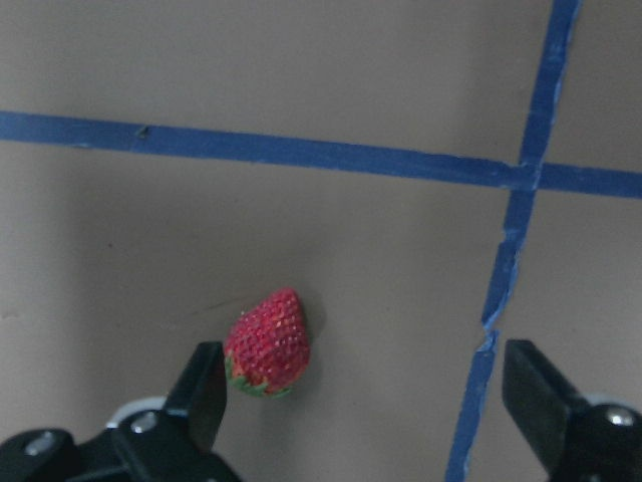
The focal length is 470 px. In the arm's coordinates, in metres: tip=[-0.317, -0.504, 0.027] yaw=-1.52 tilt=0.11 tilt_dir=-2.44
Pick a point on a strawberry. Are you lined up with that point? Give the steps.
Strawberry: at (266, 348)
Spot straight below the gripper: (355, 316)
Gap right in the picture ≈ -0.033 m
Gap up in the picture ≈ -0.003 m
Picture right, in the arm's axes = (cos(yaw), sin(yaw)) = (cos(-1.52), sin(-1.52)) = (0.051, -0.999)
Picture up, in the arm's axes = (-sin(yaw), cos(yaw)) = (0.999, 0.051)
Move = gap right × picture right + gap up × picture up = -0.033 × (0.051, -0.999) + (-0.003) × (0.999, 0.051) = (-0.005, 0.033) m
New position = tip + move = (-0.317, -0.504) + (-0.005, 0.033) = (-0.322, -0.471) m
Length of the move = √((-0.005)² + 0.033²) = 0.033 m
Lined up (within 0.02 m)? 0.033 ≥ 0.02, so no
